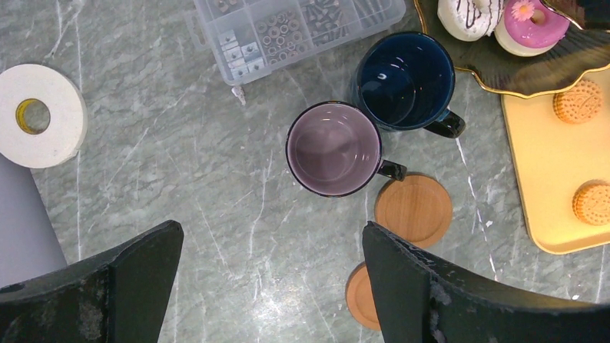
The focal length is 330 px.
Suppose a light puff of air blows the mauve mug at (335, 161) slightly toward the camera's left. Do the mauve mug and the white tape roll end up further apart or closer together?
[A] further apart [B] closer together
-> B
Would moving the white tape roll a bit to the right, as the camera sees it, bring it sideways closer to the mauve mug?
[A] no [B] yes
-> B
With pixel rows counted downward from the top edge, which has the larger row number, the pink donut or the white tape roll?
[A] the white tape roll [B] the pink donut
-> A
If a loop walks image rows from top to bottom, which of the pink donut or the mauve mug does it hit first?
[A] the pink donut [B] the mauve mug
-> A
